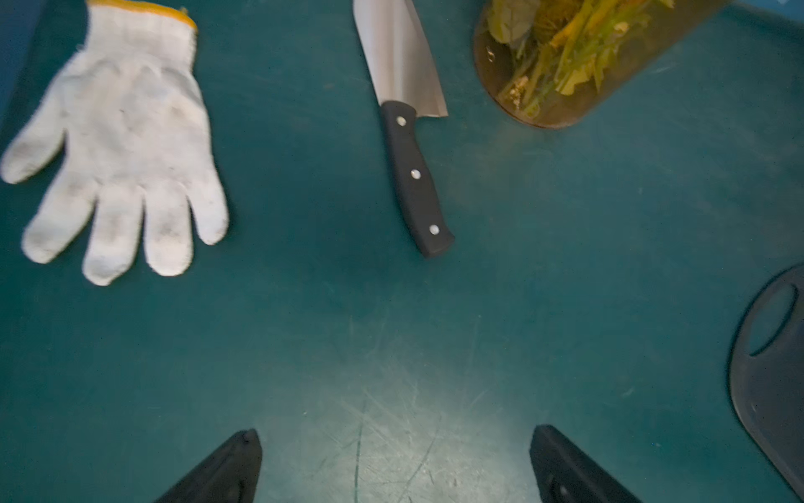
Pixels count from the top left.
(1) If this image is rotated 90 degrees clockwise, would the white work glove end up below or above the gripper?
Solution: above
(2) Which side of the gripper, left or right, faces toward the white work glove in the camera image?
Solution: left
